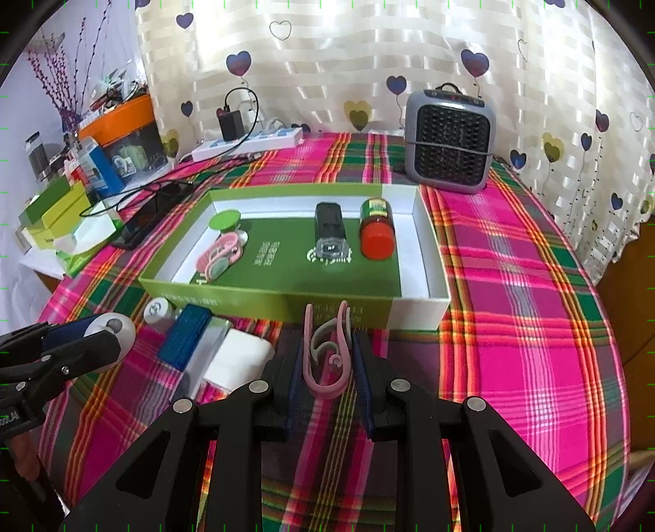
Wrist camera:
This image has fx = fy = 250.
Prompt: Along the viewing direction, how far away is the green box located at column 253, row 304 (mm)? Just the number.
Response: 165

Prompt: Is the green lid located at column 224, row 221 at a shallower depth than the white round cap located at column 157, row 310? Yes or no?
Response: No.

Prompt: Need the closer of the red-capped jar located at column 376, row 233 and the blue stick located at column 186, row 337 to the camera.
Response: blue stick

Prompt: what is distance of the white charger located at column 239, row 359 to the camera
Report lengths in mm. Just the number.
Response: 140

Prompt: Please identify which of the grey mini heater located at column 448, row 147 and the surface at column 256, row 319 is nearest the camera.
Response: surface at column 256, row 319

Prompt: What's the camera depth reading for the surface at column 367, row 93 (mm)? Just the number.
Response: 422

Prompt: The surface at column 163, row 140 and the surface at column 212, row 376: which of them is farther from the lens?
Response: surface at column 163, row 140

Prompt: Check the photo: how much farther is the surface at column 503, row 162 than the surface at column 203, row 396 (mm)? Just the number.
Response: 260

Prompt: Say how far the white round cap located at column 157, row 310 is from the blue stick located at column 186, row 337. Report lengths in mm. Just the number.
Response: 41

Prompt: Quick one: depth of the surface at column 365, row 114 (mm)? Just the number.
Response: 463

